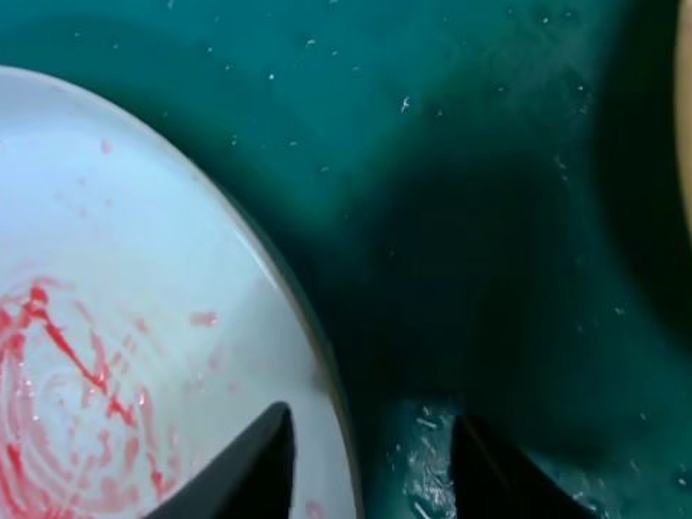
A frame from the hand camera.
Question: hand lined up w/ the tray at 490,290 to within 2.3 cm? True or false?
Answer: False

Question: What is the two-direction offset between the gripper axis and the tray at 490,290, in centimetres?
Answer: right 2.4, up 2.6

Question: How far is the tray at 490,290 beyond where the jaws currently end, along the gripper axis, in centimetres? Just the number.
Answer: 1.2

